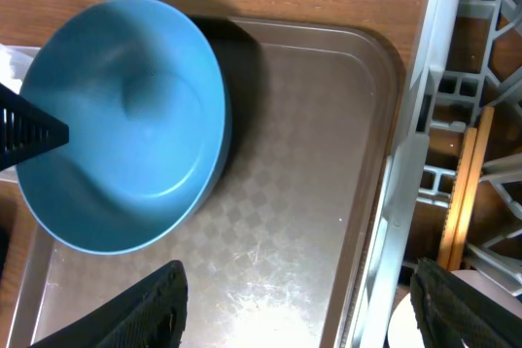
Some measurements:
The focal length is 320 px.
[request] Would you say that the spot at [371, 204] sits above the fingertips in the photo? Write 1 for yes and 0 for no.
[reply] 1.
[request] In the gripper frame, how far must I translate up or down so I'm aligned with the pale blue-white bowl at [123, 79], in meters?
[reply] Go 0.03 meters up.
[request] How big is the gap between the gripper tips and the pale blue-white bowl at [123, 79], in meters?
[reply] roughly 0.29 meters
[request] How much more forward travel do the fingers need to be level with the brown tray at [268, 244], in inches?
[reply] 5 inches or so.
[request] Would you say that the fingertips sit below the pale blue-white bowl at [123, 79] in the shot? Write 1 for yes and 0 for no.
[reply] 1.
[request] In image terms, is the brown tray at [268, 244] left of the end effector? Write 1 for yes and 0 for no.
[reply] 1
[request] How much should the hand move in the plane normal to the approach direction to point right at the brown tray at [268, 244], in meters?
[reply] Go 0.02 meters left and 0.09 meters down.
